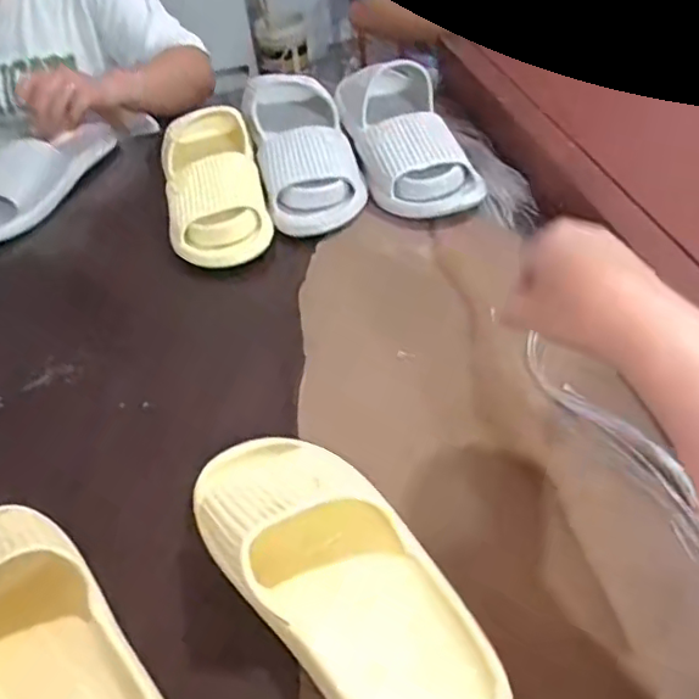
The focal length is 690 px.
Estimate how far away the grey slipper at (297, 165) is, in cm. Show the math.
Opposite edges: (282, 74), (326, 234)
Actual size parallel to the image plane ≈ 19.5 cm
Size in pixels = sqrt((326 - 282)^2 + (234 - 74)^2) = 166 px
Depth = focal length * actual size / size in pixels = 690 * 19.5 / 166 = 81.1 cm
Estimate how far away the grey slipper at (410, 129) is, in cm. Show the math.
Opposite edges: (364, 67), (442, 218)
Actual size parallel to the image plane ≈ 20.2 cm
Size in pixels = sqrt((442 - 364)^2 + (218 - 67)^2) = 170 px
Depth = focal length * actual size / size in pixels = 690 * 20.2 / 170 = 82.0 cm
